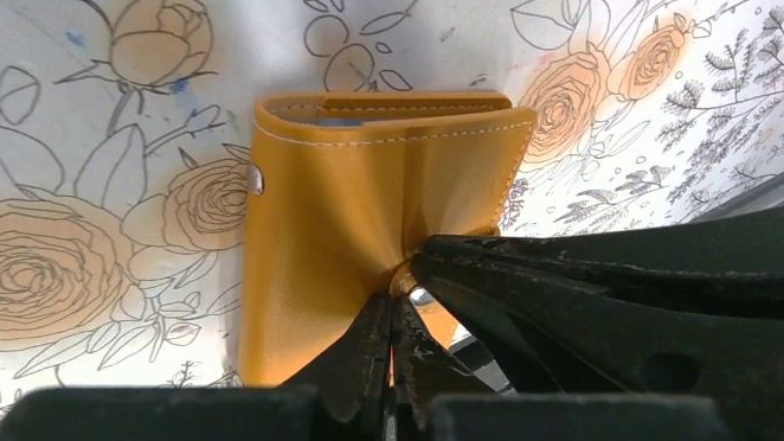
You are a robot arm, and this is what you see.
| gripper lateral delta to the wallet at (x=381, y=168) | Left by 1 millimetre. |
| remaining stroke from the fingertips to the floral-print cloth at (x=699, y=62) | 88 millimetres. |
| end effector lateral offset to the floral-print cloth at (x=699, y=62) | Right by 113 millimetres. |
